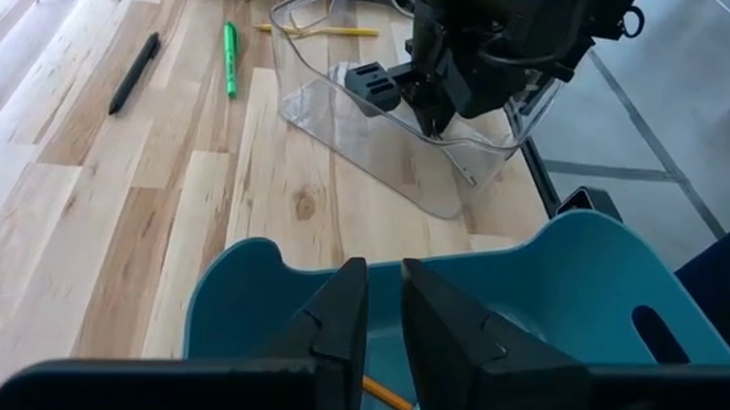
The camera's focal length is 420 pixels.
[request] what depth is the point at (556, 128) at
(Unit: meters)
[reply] 2.033 meters
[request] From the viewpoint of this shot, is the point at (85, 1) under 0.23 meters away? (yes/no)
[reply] No
